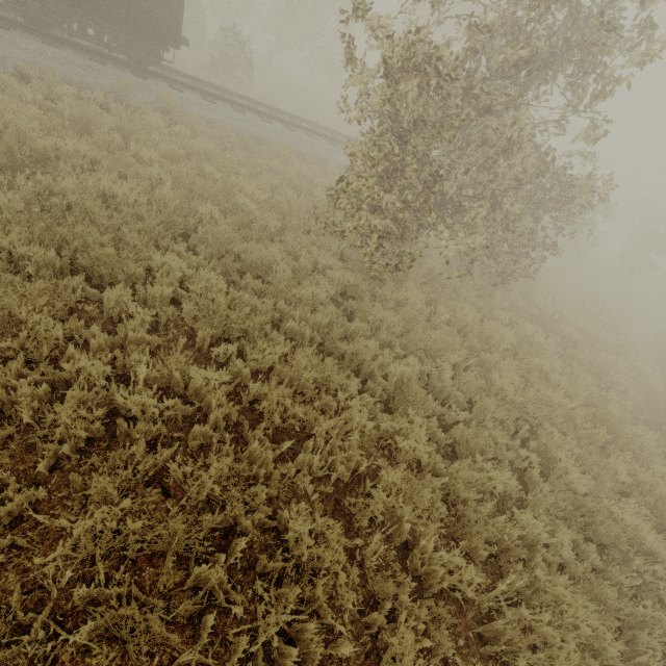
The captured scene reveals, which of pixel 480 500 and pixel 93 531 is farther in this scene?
pixel 480 500

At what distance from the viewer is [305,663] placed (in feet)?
8.87

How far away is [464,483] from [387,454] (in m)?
1.10

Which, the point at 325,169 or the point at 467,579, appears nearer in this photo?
the point at 467,579

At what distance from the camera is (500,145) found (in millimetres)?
6395

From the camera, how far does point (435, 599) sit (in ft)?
11.3

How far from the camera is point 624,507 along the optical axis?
203 inches

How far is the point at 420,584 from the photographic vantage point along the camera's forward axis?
3.50m

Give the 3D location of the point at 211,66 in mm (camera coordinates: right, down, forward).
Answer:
(-5848, -12875, 16062)

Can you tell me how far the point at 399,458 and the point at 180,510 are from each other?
268cm

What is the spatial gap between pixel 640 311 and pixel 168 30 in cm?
2236

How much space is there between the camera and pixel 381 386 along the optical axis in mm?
5320

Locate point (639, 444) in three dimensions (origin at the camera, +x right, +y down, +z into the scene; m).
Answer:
(6.26, 2.28, 6.80)

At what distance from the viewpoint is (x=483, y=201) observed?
6.90 metres

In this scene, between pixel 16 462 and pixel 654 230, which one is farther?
pixel 654 230

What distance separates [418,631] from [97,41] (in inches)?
573

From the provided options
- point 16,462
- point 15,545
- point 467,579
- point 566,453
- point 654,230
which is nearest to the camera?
point 15,545

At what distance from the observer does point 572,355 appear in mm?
9477

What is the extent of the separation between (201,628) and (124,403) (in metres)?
2.06

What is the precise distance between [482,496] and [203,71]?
67.3ft

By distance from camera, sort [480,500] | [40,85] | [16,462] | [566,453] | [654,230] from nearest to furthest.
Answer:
[16,462] < [480,500] < [566,453] < [40,85] < [654,230]

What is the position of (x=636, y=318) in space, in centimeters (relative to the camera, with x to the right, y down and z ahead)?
(1331, -62, 1461)

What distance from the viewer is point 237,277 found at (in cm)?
540
